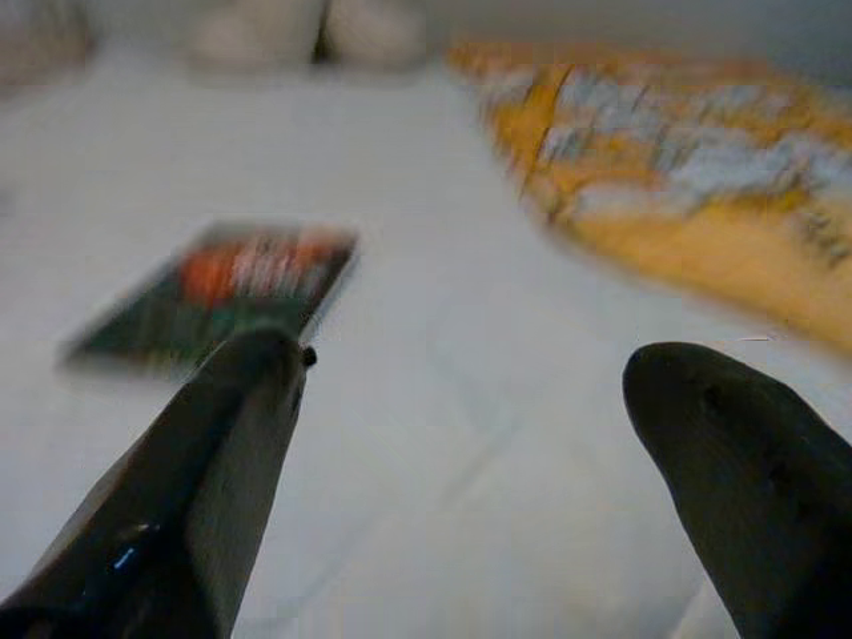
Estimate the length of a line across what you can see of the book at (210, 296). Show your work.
Actual size: about 20.6 cm
Opposite edges: (81, 333), (354, 255)
Size in pixels = sqrt((354 - 81)^2 + (333 - 255)^2) = 284 px
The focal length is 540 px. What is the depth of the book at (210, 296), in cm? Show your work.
Distance from the camera = focal length * actual size / size in pixels = 540 * 20.6 / 284 = 39.2 cm
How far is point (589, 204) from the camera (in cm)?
53.8
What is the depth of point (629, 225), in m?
0.483
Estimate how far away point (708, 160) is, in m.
0.673
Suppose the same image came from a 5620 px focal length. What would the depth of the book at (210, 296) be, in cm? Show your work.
Distance from the camera = focal length * actual size / size in pixels = 5620 * 20.6 / 284 = 407.6 cm
